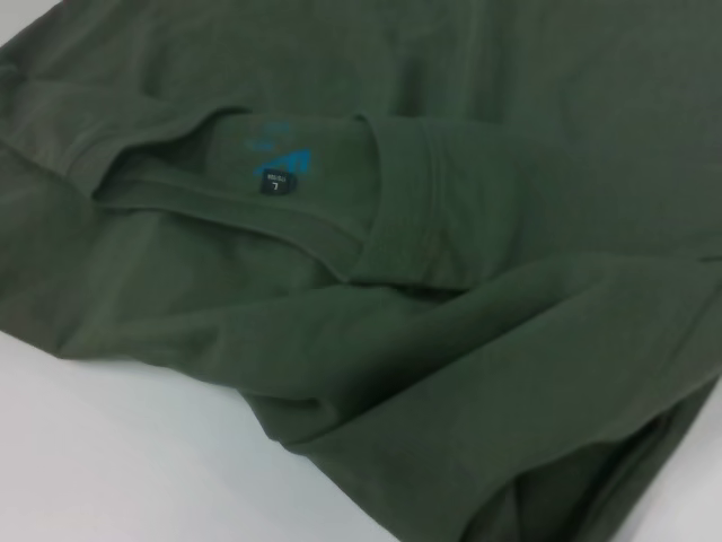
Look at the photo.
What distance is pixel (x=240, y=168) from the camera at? Depth: 35.0 cm.
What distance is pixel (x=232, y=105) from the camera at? Depth: 37.8 cm.
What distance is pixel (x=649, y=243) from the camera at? Depth: 27.8 cm.
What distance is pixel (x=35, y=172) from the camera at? Depth: 37.6 cm.
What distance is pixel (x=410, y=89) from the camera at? Depth: 36.4 cm.
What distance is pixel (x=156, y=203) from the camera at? Depth: 34.0 cm.
